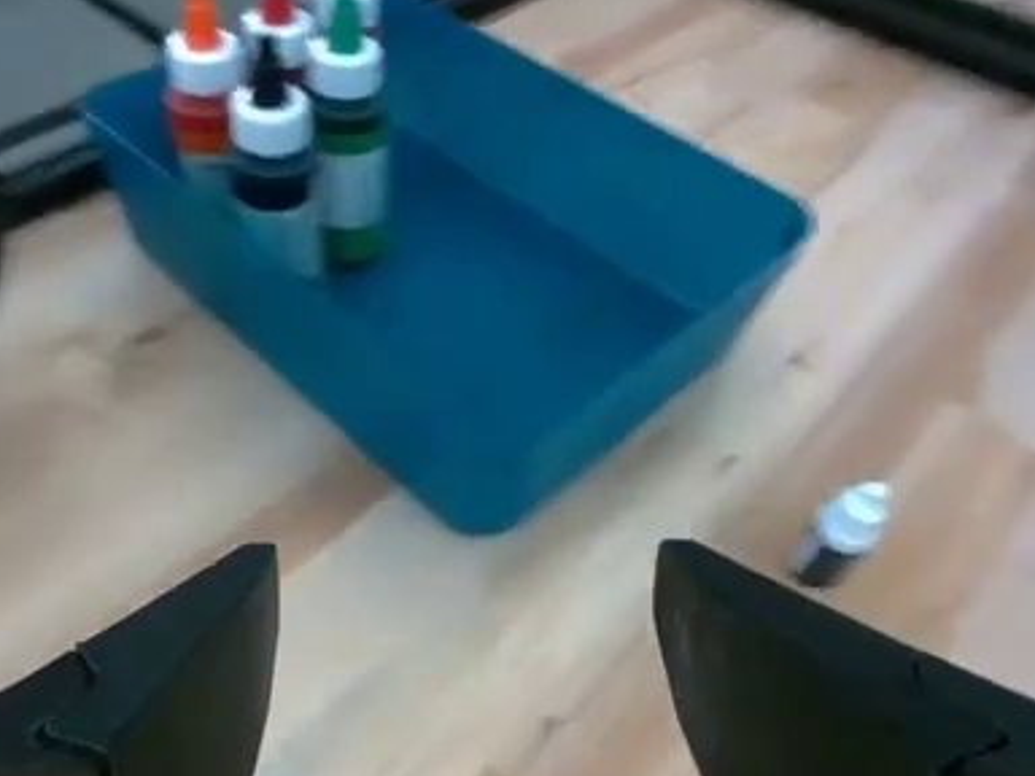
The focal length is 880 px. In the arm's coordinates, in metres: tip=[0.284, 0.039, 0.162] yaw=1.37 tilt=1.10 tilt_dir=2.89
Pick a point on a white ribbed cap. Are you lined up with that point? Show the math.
White ribbed cap: pixel (270, 130)
Spot straight below the gripper: below the picture
Gap right in the picture ~ -0.047 m
Gap up in the picture ~ 0.227 m
Picture right, in the arm's axes = (cos(yaw), sin(yaw)) = (cos(1.37), sin(1.37)) = (0.199, 0.980)
Picture up, in the arm's axes = (-sin(yaw), cos(yaw)) = (-0.980, 0.199)
Move = gap right * picture right + gap up * picture up = -0.047 * (0.199, 0.980) + 0.227 * (-0.980, 0.199) = (-0.232, -0.001) m
New position = tip + move = (0.284, 0.039) + (-0.232, -0.001) = (0.052, 0.038) m
Distance to move = sqrt((-0.232)**2 + (-0.001)**2) = 0.232 m
Lined up (within 0.02 m)? 0.232 >= 0.02, so no
